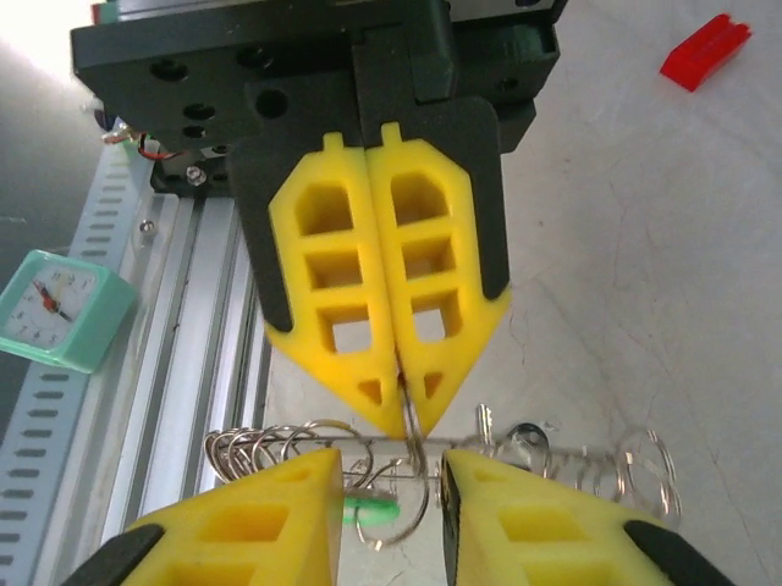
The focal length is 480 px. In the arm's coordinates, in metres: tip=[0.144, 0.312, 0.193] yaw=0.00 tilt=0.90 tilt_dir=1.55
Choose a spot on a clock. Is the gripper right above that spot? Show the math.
Clock: at (64, 305)
Where the gripper would land: (386, 504)
Gap right in the picture ≈ -0.189 m
Gap up in the picture ≈ 0.108 m
Picture right, in the arm's axes = (cos(yaw), sin(yaw)) = (cos(0.00), sin(0.00)) = (1.000, 0.000)
Picture up, in the arm's axes = (-sin(yaw), cos(yaw)) = (0.000, 1.000)
Move = gap right · picture right + gap up · picture up = -0.189 · (1.000, 0.000) + 0.108 · (0.000, 1.000) = (-0.189, 0.108) m
Goal = tip + move = (0.144, 0.312) + (-0.189, 0.108) = (-0.045, 0.420) m
Distance to move = √((-0.189)² + 0.108²) = 0.218 m
Lined up (within 0.02 m)? 0.218 ≥ 0.02, so no
